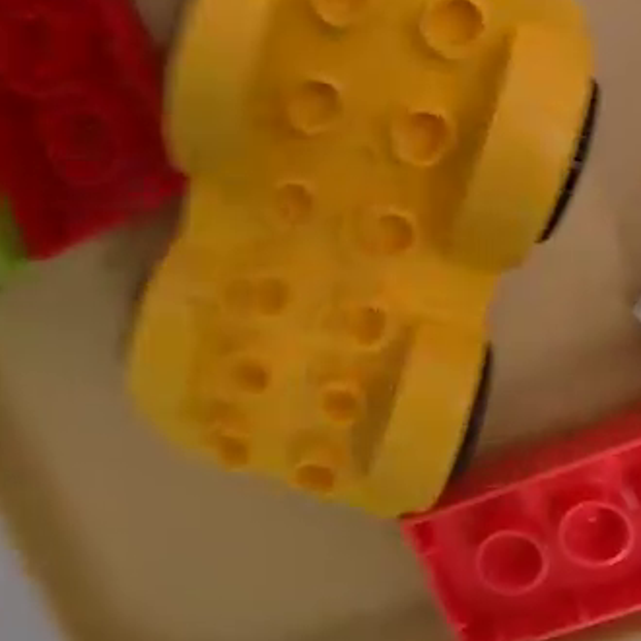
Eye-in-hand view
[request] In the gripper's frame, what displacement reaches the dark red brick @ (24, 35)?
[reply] It's 5 cm left, 5 cm up and 6 cm forward in the gripper's frame.
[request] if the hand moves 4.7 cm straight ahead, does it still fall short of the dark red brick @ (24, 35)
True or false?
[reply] true
